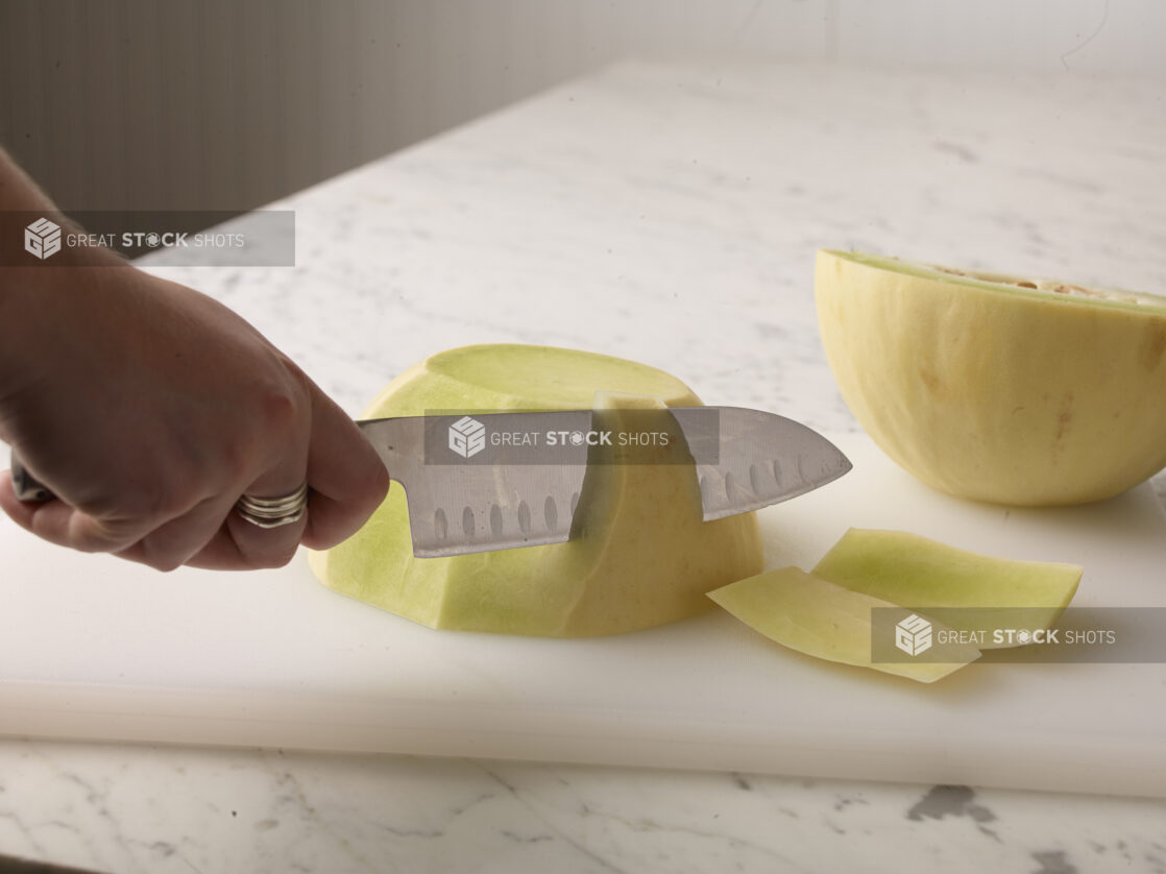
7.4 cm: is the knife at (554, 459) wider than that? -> no
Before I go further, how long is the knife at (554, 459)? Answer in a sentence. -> The longest side of the knife at (554, 459) is approximately 28.7 cm.
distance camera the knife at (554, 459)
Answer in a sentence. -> From where the picture was taken, the knife at (554, 459) is about 61.2 cm away.
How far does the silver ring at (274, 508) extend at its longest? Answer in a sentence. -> A ruler laid along the silver ring at (274, 508) would read about 2.1 cm.
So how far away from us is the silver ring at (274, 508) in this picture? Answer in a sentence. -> The estimated depth of the silver ring at (274, 508) from the camera is 53.1 cm.
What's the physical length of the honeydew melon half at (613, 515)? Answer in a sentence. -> The actual length of the honeydew melon half at (613, 515) is close to 15.8 cm.
